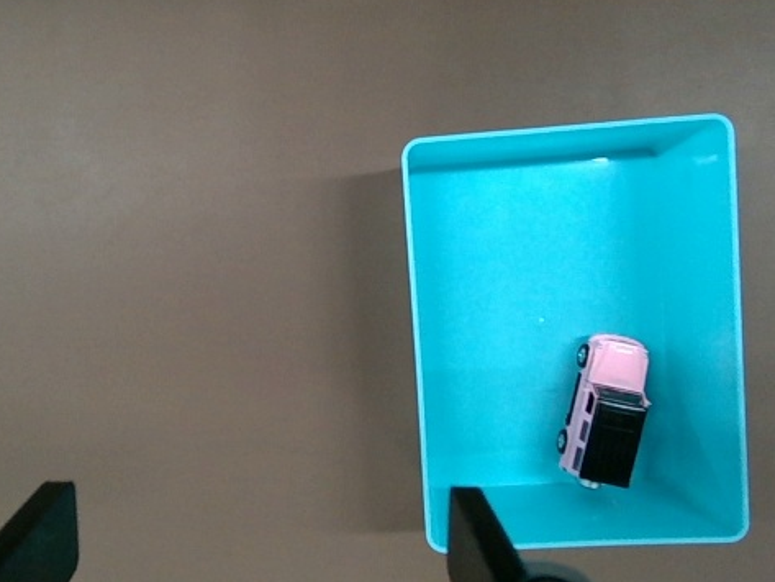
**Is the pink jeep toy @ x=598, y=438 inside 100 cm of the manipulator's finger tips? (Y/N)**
Y

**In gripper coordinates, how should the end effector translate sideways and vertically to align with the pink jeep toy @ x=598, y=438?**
right 25.5 cm, down 12.3 cm

